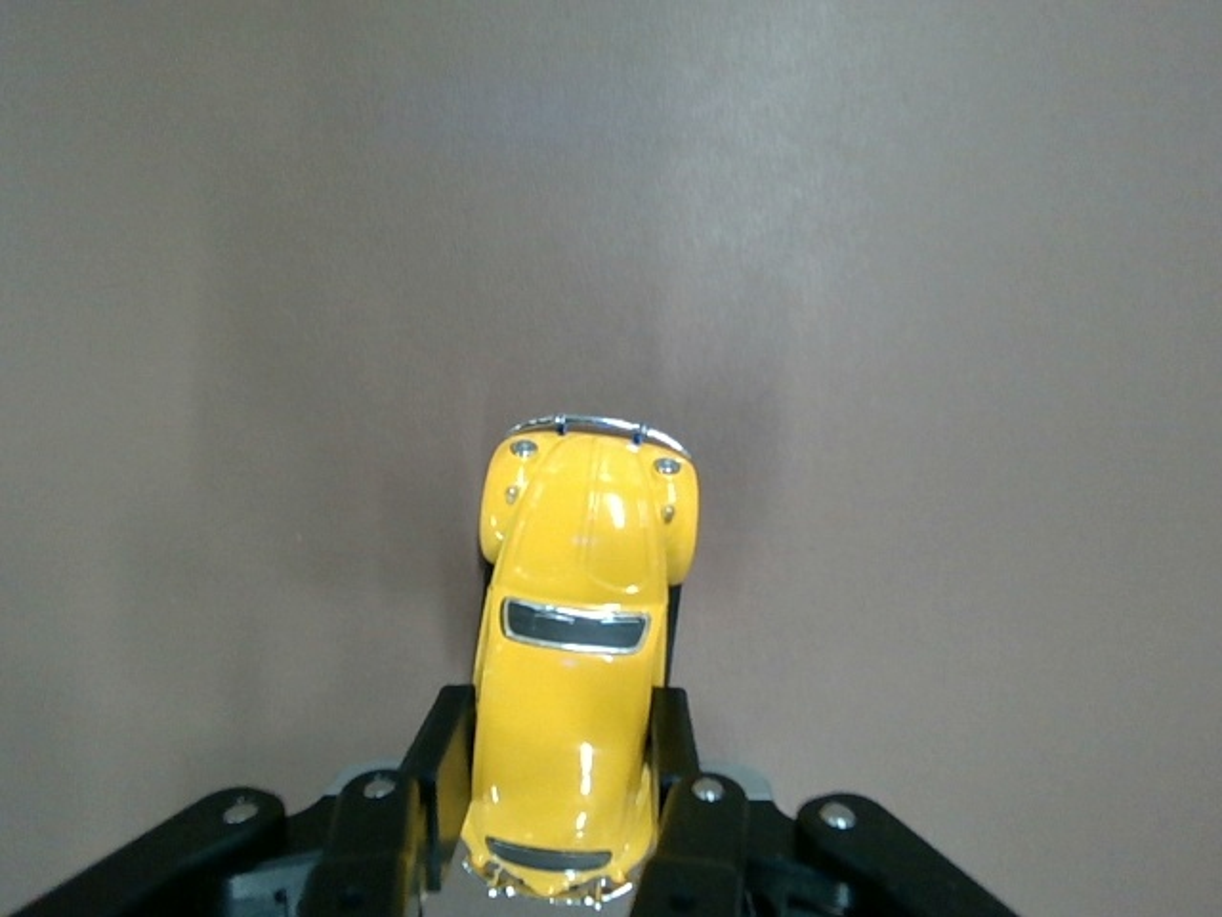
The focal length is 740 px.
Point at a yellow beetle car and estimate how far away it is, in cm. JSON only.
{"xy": [592, 497], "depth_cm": 15.0}
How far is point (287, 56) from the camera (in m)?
0.167
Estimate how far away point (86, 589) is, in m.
0.173
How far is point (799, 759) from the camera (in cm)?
18.0
